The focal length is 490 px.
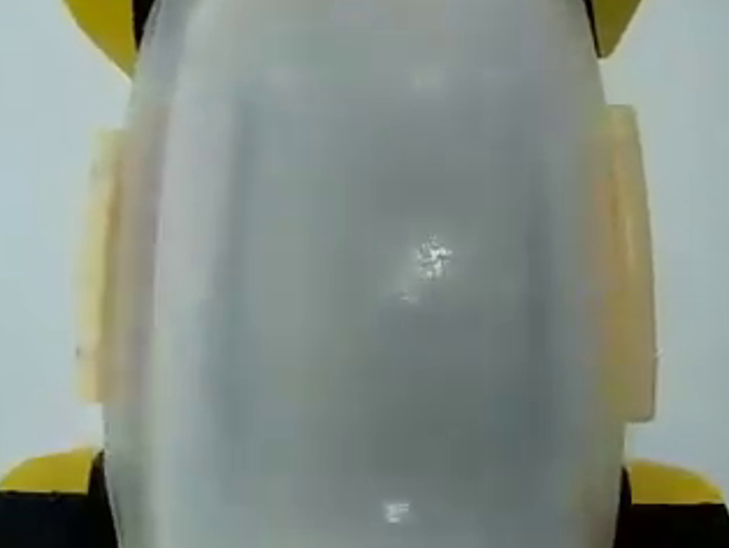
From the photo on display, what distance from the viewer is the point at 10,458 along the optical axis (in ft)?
0.574

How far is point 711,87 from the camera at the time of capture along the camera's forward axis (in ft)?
0.500

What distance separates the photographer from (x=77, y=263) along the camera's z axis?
17.8 centimetres

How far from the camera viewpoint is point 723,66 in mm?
152

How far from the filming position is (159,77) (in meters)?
0.115

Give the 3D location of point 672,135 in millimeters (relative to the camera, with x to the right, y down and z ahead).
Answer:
(116, -50, 153)

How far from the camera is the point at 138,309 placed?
11.0 centimetres

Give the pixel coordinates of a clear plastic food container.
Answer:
(372, 284)

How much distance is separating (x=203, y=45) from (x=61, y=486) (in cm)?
11.0

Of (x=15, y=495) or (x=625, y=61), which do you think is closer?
(x=15, y=495)

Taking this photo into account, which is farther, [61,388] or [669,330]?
[61,388]

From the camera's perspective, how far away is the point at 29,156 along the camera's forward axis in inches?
7.44

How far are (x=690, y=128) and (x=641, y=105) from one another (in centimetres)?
2.3

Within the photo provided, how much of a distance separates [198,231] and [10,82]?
19.2cm

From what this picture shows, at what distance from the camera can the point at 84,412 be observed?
172 millimetres

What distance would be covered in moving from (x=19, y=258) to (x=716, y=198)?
0.291 metres

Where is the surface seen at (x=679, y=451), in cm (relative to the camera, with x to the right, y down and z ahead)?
(11.2, 6.6, 14.2)

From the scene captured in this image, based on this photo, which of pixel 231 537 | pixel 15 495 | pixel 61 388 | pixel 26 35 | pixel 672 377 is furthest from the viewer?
pixel 26 35
